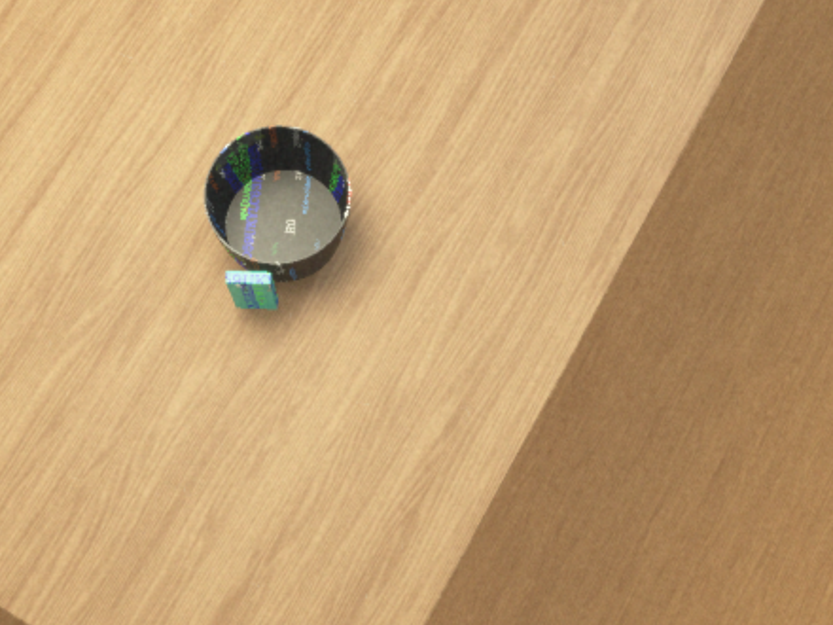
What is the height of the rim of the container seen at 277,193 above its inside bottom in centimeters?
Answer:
8.0 centimetres
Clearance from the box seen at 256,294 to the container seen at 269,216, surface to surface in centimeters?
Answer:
0.8 centimetres
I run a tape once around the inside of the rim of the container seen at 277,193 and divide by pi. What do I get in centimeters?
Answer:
13.0 centimetres
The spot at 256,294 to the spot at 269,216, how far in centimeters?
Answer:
10.4 centimetres
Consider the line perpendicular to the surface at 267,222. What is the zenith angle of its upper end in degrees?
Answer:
0°
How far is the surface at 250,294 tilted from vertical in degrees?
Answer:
0°
